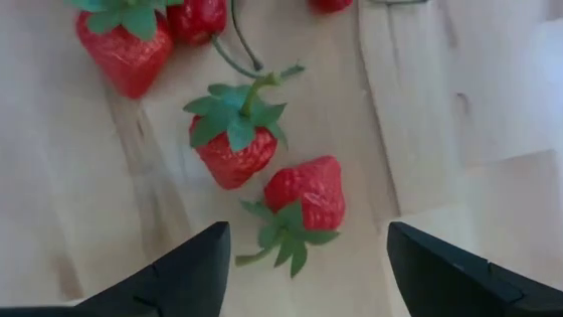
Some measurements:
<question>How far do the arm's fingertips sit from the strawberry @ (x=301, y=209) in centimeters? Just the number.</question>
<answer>1.0</answer>
